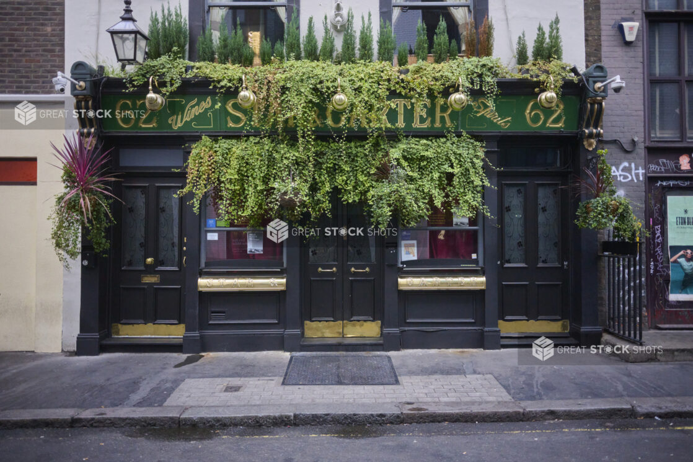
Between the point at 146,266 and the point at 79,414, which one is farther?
the point at 146,266

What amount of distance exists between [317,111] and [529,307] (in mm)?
4712

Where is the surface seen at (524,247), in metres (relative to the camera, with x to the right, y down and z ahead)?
(2.99, 0.27, 8.27)

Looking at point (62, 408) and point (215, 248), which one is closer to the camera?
point (62, 408)

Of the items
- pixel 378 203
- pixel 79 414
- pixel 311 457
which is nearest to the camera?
pixel 311 457

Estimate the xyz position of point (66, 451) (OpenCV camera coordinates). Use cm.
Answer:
(-272, 214, 479)

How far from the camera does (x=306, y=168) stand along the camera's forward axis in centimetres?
753

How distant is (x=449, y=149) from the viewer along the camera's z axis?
760 cm

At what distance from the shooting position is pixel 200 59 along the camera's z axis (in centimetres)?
789

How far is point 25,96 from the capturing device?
7.87m

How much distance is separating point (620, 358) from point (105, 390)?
23.7 ft

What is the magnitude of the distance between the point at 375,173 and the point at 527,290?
128 inches

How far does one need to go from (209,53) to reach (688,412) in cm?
807

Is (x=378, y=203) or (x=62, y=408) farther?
(x=378, y=203)

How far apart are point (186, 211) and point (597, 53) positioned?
284 inches

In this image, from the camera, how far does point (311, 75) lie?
291 inches

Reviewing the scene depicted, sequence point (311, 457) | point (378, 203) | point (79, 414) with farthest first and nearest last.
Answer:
point (378, 203) > point (79, 414) > point (311, 457)

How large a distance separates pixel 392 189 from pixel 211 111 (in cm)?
308

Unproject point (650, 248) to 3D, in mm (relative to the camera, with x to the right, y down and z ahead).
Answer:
(5097, 301, 8266)

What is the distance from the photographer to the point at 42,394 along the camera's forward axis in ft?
19.9

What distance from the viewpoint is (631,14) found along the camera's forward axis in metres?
8.23

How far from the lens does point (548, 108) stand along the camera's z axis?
7.71 m

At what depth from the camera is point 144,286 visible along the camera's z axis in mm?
8086
